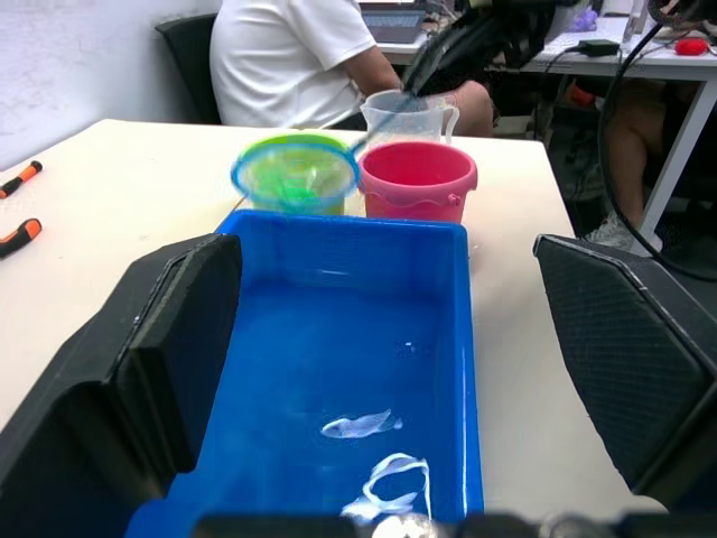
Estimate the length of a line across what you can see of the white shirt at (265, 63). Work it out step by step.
Physical size ≈ 29.0 cm
Edges: (211, 63), (341, 63)
Apparent size = 341 - 211 = 130 px
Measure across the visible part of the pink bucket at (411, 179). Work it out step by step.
Physical size ≈ 9.9 cm
Edges: (361, 176), (476, 184)
Apparent size = √((476 - 361)² + (184 - 176)²) = 115 px
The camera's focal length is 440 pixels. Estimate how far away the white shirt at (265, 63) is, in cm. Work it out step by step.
Distance = focal length · physical size / apparent size = 440 · 29.0 / 130 = 98.2 cm
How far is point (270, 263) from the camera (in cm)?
37.4
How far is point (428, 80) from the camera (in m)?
0.352
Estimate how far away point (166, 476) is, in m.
0.067
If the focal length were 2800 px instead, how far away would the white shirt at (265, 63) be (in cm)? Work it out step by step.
Distance = focal length · physical size / apparent size = 2800 · 29.0 / 130 = 624.6 cm
